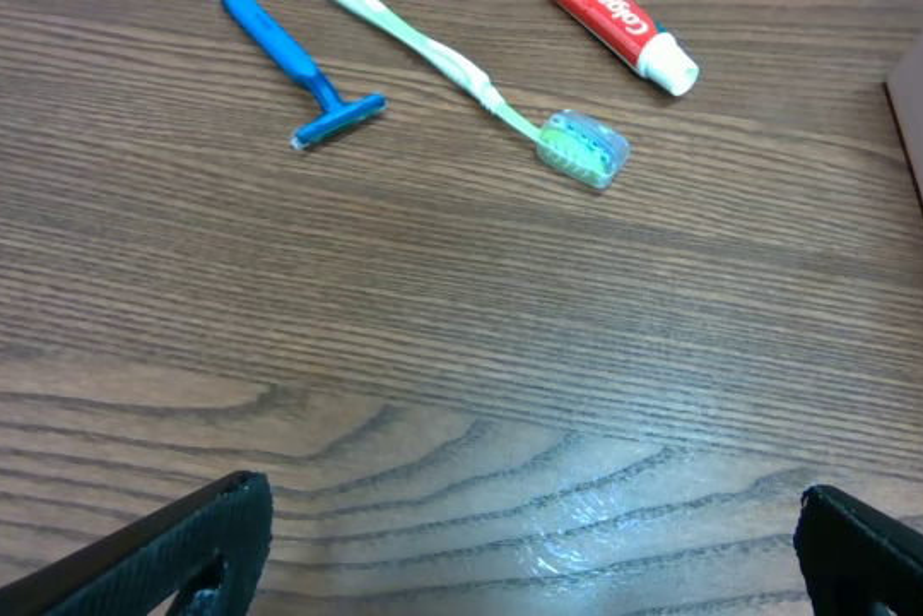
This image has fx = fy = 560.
[request] How far do I need to slide sideways to line up with the toothpaste tube located at (660,60)? Tell me briefly.
[reply] I'd say 60 millimeters to the right.
[request] Tool tip moves 300 millimeters along its heading. Still short of the toothbrush located at (582,146) afterwards? Write 1 for yes and 0 for no.
[reply] 0
[request] Distance and direction, both horizontal and vertical, from the gripper's aim to the blue razor located at (342,113)? Tell me briefly.
[reply] Just 78 millimeters to the left and 44 millimeters up.
